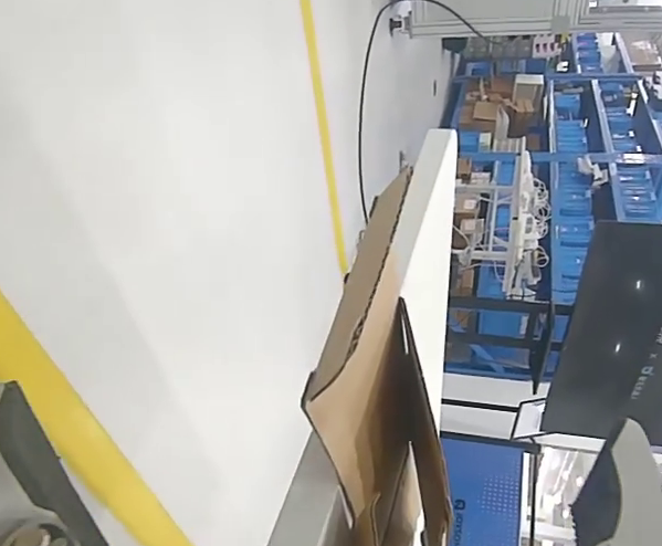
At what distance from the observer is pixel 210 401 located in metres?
1.279

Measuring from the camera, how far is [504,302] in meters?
2.690

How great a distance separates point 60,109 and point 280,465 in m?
1.268

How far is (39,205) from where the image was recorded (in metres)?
0.796

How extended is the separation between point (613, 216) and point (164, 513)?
11.771ft

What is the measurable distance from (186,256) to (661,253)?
1.922 metres

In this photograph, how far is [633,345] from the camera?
243.7cm

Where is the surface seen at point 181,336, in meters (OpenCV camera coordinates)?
(-0.326, 0.137, 1.157)

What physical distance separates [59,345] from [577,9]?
9.696 feet

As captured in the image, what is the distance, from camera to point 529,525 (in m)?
3.385

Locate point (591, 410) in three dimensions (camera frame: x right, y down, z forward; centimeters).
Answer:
(141.5, 72.3, 274.5)

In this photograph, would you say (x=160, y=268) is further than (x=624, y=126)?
No

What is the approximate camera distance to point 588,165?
407.2cm

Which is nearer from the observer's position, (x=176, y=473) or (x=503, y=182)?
(x=176, y=473)

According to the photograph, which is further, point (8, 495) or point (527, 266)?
point (527, 266)

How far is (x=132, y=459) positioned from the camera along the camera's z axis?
972mm

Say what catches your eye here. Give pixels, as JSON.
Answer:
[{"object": "carton", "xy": [379, 424]}]

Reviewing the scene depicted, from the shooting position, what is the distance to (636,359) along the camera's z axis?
2485 millimetres
